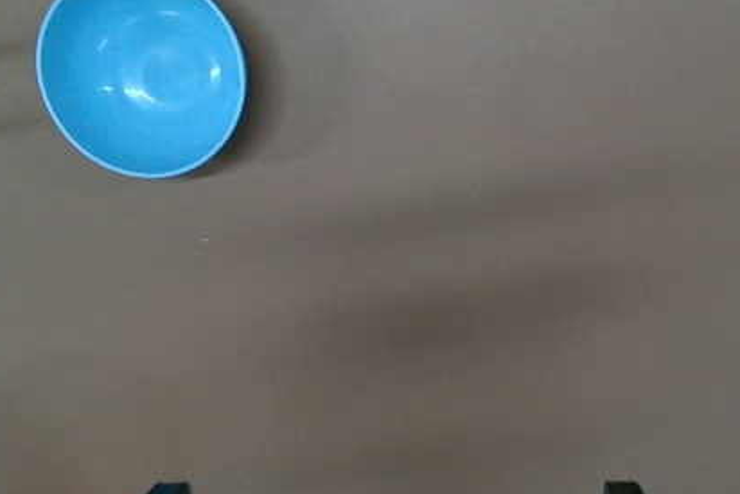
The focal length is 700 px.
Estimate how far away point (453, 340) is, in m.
0.543
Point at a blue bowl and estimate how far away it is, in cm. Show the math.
Position in the image: (144, 70)
Endpoints: (70, 141), (211, 0)
Span in pixels = √((211 - 70)² + (141 - 0)²) = 199 px
True span ≈ 13.4 cm
Distance from the camera = focal length × true span / span in pixels = 700 × 13.4 / 199 = 47.1 cm
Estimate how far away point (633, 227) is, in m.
0.519
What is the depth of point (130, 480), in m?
0.579
